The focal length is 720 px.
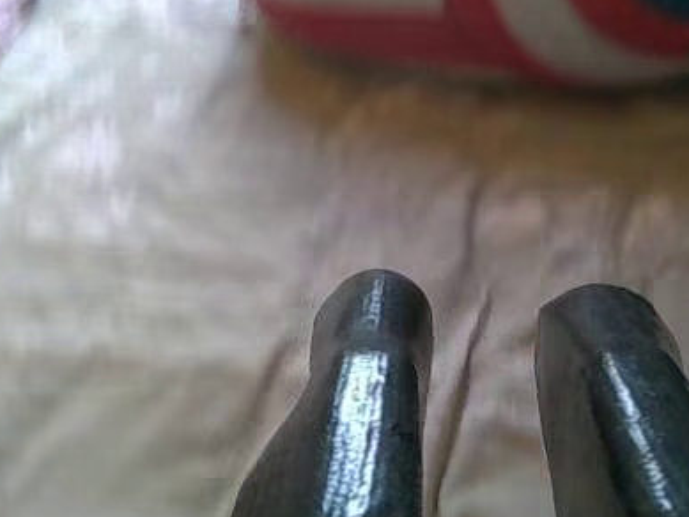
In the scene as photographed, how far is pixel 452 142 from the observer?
2.377 feet

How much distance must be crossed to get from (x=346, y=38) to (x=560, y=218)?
1.003ft

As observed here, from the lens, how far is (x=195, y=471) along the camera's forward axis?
0.475 m

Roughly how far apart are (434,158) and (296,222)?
0.158 metres

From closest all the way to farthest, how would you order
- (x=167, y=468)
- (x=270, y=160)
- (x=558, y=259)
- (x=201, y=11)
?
(x=167, y=468)
(x=558, y=259)
(x=270, y=160)
(x=201, y=11)

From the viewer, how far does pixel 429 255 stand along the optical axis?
0.609m

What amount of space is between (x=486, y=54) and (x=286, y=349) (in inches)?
14.75

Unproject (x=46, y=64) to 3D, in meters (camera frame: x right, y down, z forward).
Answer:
(-0.337, -0.220, 0.861)

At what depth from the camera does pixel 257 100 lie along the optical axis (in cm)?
79.6

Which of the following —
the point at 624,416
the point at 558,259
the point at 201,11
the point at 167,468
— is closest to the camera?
the point at 624,416

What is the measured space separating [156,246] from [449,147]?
295 millimetres

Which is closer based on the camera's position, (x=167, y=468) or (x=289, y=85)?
(x=167, y=468)

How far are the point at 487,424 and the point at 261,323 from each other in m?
0.192

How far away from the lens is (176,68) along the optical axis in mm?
849

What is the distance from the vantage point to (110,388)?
528 mm

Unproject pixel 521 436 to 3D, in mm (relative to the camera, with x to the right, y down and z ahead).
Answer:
(120, 122, 475)

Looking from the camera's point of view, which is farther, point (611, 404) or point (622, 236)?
point (622, 236)

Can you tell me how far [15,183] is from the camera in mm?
708

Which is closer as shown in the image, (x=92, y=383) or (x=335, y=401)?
(x=335, y=401)

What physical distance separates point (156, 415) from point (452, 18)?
1.504 ft

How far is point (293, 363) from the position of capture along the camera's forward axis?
1.748 ft

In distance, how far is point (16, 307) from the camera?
1.942 ft

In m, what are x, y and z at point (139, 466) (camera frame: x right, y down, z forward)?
(-0.134, 0.136, 0.480)
